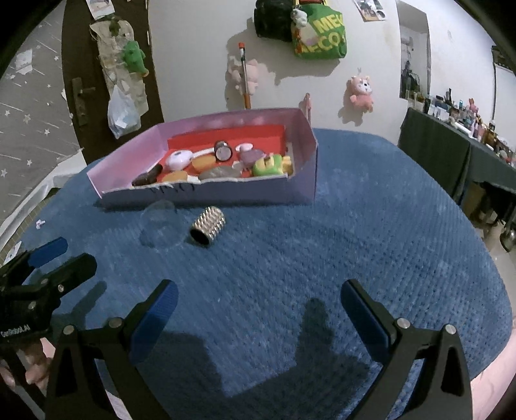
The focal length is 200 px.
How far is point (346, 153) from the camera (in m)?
0.314
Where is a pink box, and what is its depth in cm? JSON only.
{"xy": [112, 177], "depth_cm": 25.7}
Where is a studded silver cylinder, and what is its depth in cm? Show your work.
Location: (210, 222)
Opposite edges: (196, 242), (220, 209)
Span in the image = √((220 − 196)² + (242 − 209)²) = 41 px
Real span ≈ 3.8 cm
Distance from the camera = focal length × real span / span in the image = 200 × 3.8 / 41 = 18.5 cm
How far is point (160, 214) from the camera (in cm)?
17.0
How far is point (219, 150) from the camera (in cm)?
29.9
